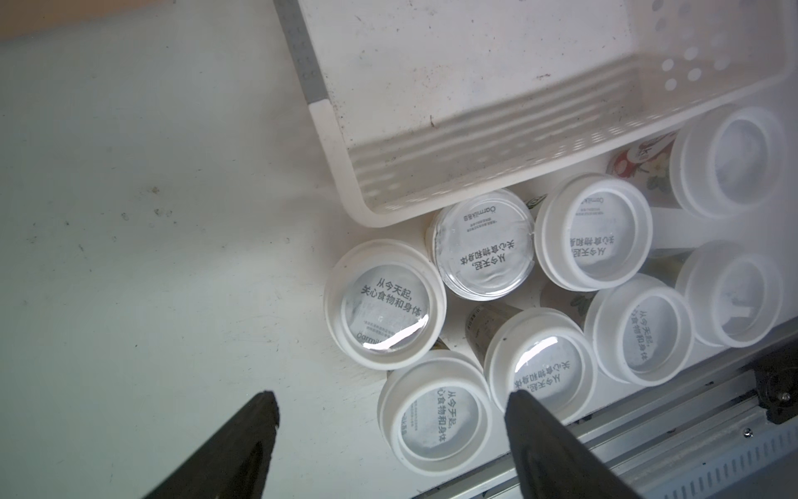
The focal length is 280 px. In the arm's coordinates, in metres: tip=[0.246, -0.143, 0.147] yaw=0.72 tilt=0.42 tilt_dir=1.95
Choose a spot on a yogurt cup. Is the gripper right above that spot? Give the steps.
Yogurt cup: at (383, 290)
Spot straight below the gripper: (376, 329)
Offset right in the picture: about 0.004 m
Offset up in the picture: about 0.022 m
Picture right, in the arm's axes = (cos(yaw), sin(yaw)) = (cos(0.72), sin(0.72)) = (0.752, 0.659)
Picture up, in the arm's axes = (-sin(yaw), cos(yaw)) = (-0.659, 0.752)
Move = offset right * picture right + offset up * picture up = 0.004 * (0.752, 0.659) + 0.022 * (-0.659, 0.752) = (-0.011, 0.019) m
New position = tip + move = (0.246, -0.143) + (-0.011, 0.019) = (0.235, -0.124) m
Distance to move = sqrt((-0.011)^2 + 0.019^2) = 0.022 m
Lined up (within 0.02 m)? 0.022 >= 0.02, so no
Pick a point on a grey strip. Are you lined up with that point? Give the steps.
Grey strip: at (309, 80)
Spot straight below the gripper: (376, 329)
Offset right in the picture: about -0.032 m
Offset up in the picture: about 0.121 m
Picture right, in the arm's axes = (cos(yaw), sin(yaw)) = (cos(0.72), sin(0.72)) = (0.752, 0.659)
Picture up, in the arm's axes = (-sin(yaw), cos(yaw)) = (-0.659, 0.752)
Move = offset right * picture right + offset up * picture up = -0.032 * (0.752, 0.659) + 0.121 * (-0.659, 0.752) = (-0.104, 0.070) m
New position = tip + move = (0.246, -0.143) + (-0.104, 0.070) = (0.142, -0.073) m
Distance to move = sqrt((-0.104)^2 + 0.070^2) = 0.125 m
Lined up (within 0.02 m)? 0.125 >= 0.02, so no
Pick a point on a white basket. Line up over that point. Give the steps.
White basket: at (464, 96)
Spot straight below the gripper: (376, 329)
Offset right in the picture: about 0.079 m
Offset up in the picture: about 0.153 m
Picture right, in the arm's axes = (cos(yaw), sin(yaw)) = (cos(0.72), sin(0.72)) = (0.752, 0.659)
Picture up, in the arm's axes = (-sin(yaw), cos(yaw)) = (-0.659, 0.752)
Move = offset right * picture right + offset up * picture up = 0.079 * (0.752, 0.659) + 0.153 * (-0.659, 0.752) = (-0.041, 0.167) m
New position = tip + move = (0.246, -0.143) + (-0.041, 0.167) = (0.205, 0.024) m
Distance to move = sqrt((-0.041)^2 + 0.167^2) = 0.172 m
Already lined up (within 0.02 m)? 0.172 >= 0.02, so no
